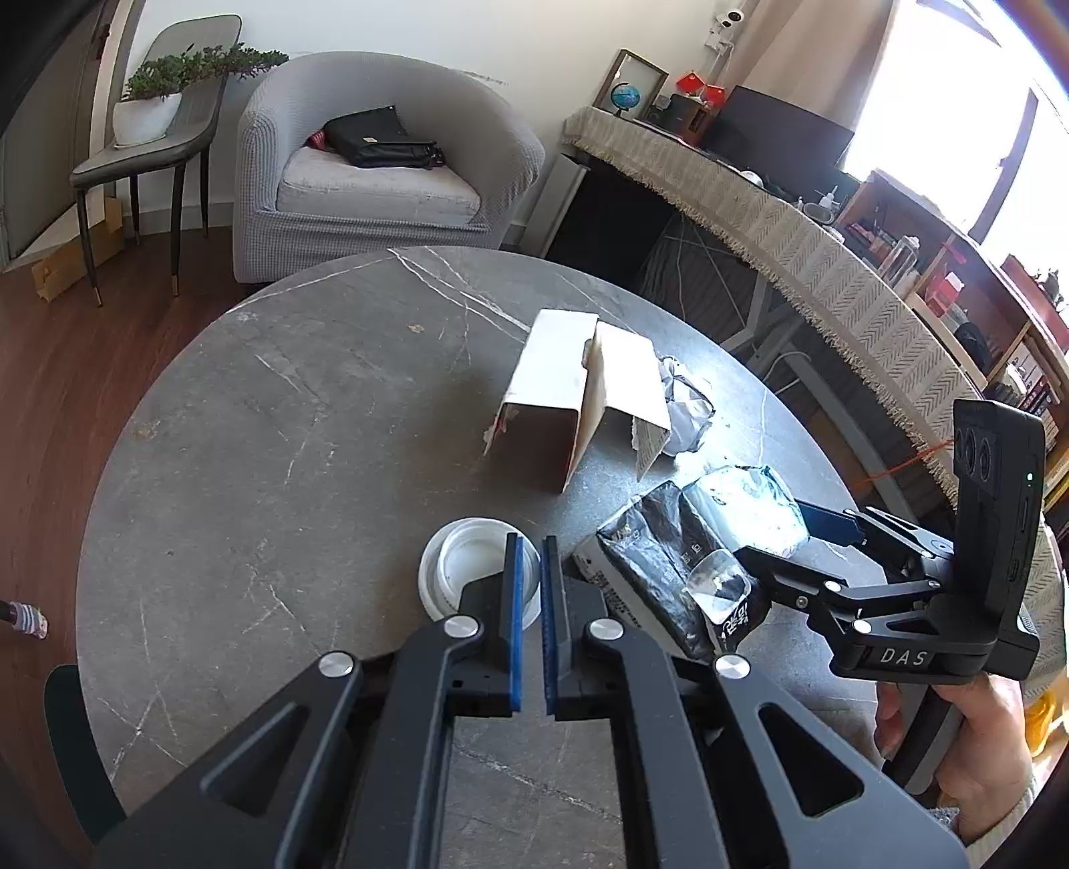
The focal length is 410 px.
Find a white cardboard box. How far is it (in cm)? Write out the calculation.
Location: (580, 366)
Edge pixels: (512, 375), (667, 440)
Size in pixels = sqrt((667 - 512)**2 + (440 - 375)**2) = 168 px
Actual size ~ 5.9 cm
Depth = focal length * actual size / size in pixels = 410 * 5.9 / 168 = 14.4 cm
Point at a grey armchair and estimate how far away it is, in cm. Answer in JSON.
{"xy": [306, 209], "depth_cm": 66.3}
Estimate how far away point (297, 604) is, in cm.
9.9
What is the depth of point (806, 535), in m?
0.183
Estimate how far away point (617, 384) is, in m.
0.143
